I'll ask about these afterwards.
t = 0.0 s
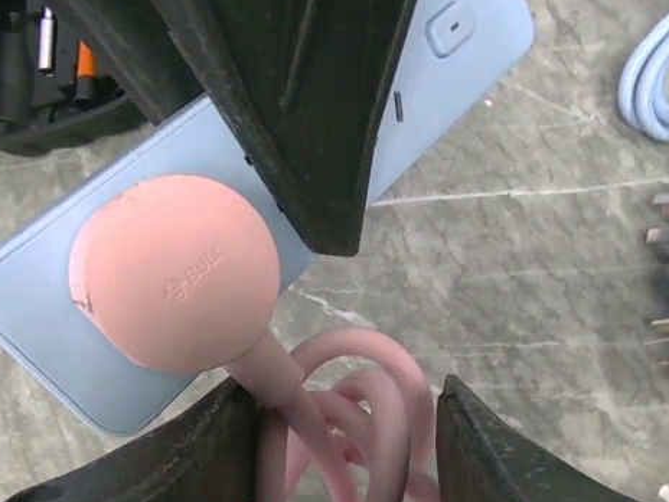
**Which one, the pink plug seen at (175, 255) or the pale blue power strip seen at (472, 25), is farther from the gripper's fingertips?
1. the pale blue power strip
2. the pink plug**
1

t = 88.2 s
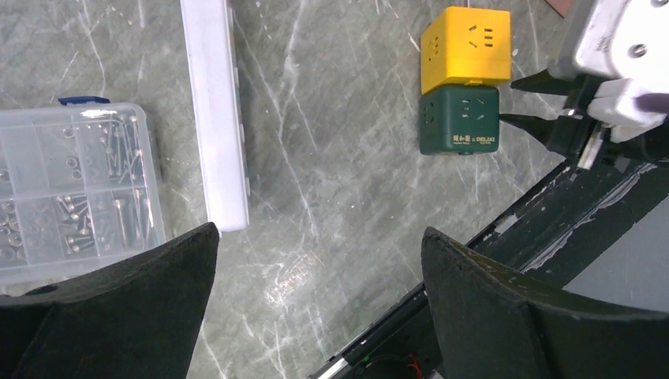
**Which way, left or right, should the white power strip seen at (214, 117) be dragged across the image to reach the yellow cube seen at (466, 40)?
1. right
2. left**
1

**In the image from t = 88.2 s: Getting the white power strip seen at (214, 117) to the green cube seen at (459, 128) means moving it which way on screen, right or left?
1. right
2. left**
1

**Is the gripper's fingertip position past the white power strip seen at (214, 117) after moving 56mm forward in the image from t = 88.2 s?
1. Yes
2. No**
2

